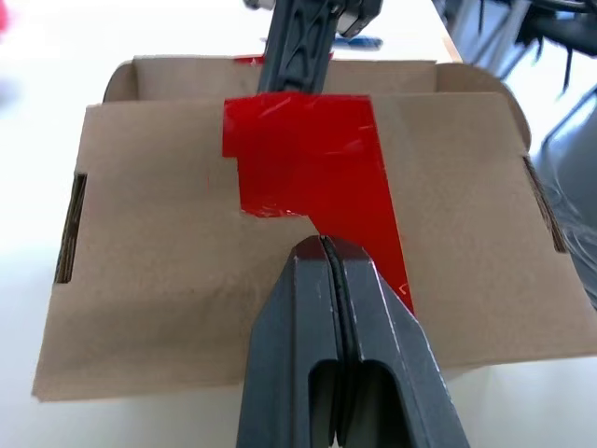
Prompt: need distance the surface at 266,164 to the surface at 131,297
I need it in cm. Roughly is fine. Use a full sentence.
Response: The straight-line distance between the surface at 266,164 and the surface at 131,297 is 5 cm.

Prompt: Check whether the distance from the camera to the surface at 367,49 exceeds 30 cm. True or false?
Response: True

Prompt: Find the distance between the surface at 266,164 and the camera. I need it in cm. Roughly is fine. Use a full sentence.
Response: The z-distance from the camera to the surface at 266,164 is 11 cm.

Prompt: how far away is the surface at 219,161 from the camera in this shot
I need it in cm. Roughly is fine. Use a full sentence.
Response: The depth at the surface at 219,161 is 11 cm.

